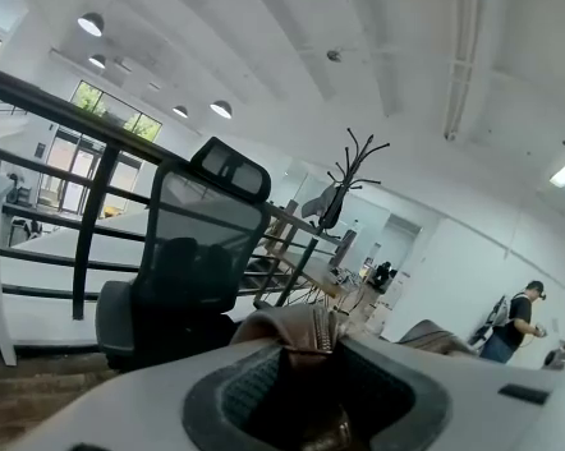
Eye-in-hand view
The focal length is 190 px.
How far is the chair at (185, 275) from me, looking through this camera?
69.9 cm.
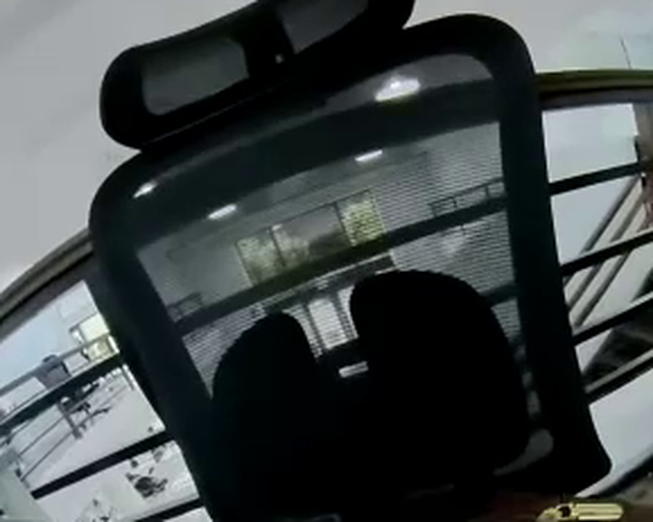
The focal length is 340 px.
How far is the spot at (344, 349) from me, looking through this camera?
31.3 cm.
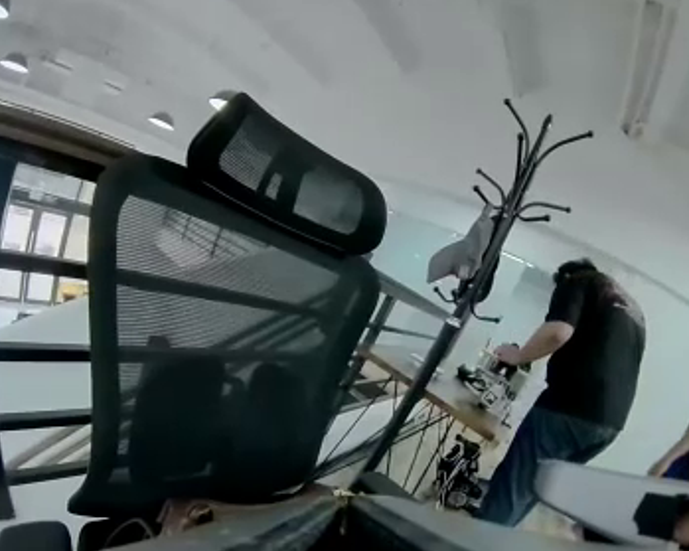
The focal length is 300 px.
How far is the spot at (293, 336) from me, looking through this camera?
50.4 cm.
